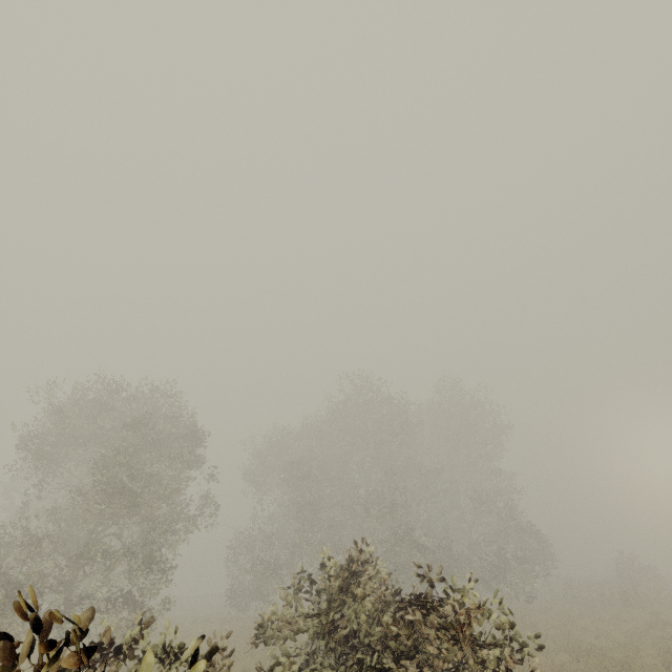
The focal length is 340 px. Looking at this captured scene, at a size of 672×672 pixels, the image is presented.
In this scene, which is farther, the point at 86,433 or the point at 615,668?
the point at 86,433

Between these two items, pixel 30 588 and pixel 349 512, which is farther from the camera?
pixel 349 512

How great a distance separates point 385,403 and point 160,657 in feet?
79.7

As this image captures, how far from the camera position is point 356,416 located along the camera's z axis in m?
26.0

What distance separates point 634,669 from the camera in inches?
394

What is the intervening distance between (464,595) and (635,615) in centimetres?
2437

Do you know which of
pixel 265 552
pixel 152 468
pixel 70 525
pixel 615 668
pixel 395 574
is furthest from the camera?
pixel 265 552

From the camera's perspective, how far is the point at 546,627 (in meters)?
17.1

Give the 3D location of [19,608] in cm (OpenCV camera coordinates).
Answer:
(-128, 111, 136)

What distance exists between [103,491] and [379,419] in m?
17.6

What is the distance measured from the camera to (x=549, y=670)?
34.6 feet

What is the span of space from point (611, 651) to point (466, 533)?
1846cm

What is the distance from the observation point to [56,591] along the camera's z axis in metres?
13.6

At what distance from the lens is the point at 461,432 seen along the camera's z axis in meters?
30.5

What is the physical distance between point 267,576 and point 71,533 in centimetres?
1197

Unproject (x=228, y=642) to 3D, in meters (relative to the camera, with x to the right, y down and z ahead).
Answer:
(-5.16, 14.66, 16.09)

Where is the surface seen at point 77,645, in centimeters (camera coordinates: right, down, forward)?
(-102, 122, 133)

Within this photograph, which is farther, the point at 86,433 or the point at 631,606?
the point at 631,606

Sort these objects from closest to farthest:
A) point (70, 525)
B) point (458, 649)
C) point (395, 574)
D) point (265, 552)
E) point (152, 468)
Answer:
1. point (458, 649)
2. point (152, 468)
3. point (70, 525)
4. point (395, 574)
5. point (265, 552)

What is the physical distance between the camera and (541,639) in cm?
1477

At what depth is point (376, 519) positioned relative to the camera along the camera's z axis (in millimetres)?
21062

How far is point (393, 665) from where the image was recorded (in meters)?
4.67
